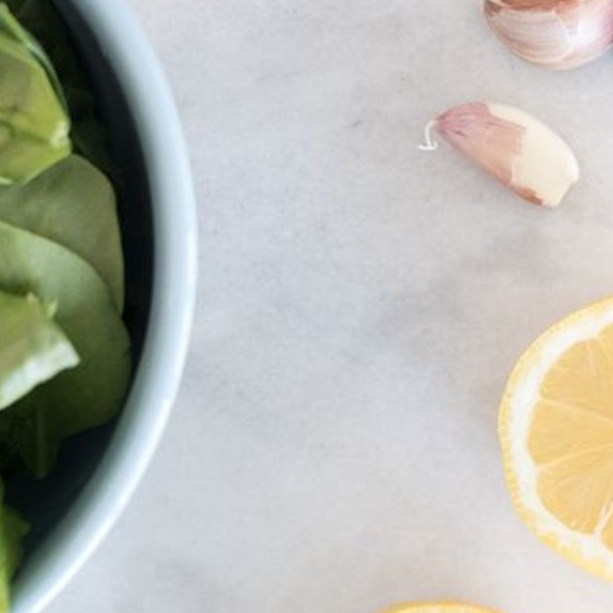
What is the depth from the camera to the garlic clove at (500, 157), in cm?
50.5
